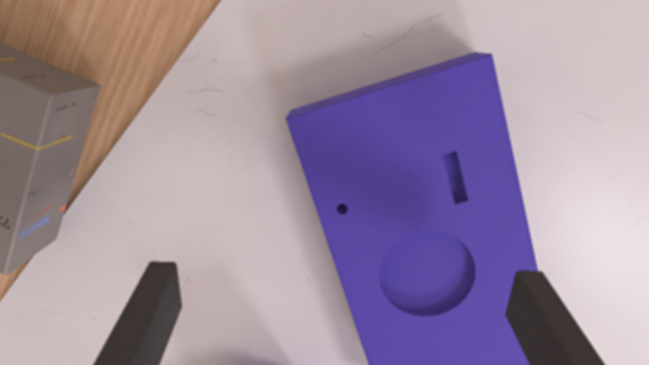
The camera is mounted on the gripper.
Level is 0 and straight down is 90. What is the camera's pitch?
Roughly 73 degrees

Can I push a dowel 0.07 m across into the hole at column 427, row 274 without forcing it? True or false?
False

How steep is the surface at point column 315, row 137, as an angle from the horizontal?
Roughly 0 degrees

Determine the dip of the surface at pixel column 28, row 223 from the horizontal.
Roughly 90 degrees

